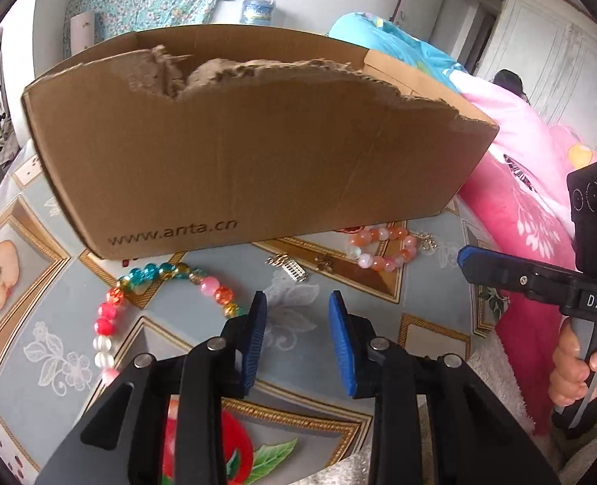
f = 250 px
Question: Let me know the depth of point 331,376. Give it in m. Leave out the unit.
Answer: 0.115

Question: Which has the larger depth value, point 106,159 or point 457,305?
Answer: point 457,305

Question: Order point 503,275 and point 343,343 by distance to the camera: which is closest?
Answer: point 343,343

Question: Tell me the distance from the viewpoint to point 237,233. Give it in m. Leave out the unit.
Answer: 0.143

Question: camera to point 389,192 distance pls
Give it in m. Leave out the unit.
Answer: 0.161

